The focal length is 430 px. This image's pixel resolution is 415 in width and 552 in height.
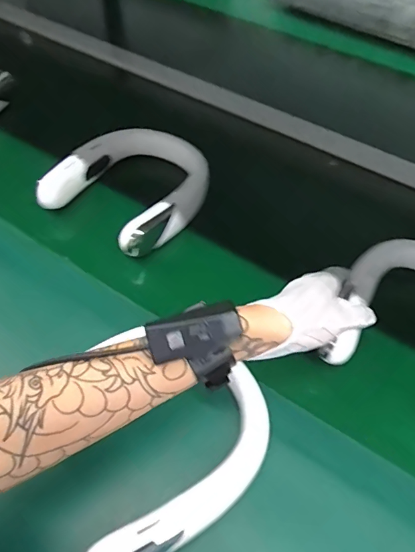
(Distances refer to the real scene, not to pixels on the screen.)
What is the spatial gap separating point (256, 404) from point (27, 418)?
0.659ft

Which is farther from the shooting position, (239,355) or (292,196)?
(292,196)

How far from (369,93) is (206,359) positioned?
0.912 meters

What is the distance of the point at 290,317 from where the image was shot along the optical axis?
1.205 feet

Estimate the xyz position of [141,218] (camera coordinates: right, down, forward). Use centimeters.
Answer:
(-8.2, -7.2, 53.9)

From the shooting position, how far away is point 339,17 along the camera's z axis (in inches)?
37.99

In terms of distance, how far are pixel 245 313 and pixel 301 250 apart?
0.397m

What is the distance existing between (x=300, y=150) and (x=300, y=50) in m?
0.478

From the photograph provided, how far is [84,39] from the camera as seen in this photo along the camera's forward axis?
3.534 feet

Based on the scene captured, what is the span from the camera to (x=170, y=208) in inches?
21.67

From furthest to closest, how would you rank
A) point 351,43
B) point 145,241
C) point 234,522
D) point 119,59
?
point 119,59 → point 351,43 → point 145,241 → point 234,522

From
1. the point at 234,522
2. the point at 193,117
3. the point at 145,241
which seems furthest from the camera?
the point at 193,117

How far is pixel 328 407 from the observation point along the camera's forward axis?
533 millimetres

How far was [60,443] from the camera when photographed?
31.9 centimetres

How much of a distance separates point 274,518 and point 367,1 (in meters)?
1.017

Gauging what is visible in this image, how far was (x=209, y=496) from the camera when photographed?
0.366m

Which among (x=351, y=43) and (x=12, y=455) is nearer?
(x=12, y=455)

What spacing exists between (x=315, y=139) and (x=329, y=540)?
0.670m

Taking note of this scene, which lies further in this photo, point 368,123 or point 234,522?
point 368,123

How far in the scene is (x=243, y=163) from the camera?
0.714 metres

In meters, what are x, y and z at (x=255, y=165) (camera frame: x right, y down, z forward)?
(0.077, -0.177, 0.693)

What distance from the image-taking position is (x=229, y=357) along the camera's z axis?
1.185 feet

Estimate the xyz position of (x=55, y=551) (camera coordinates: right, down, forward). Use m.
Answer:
(-0.142, 0.259, 0.406)
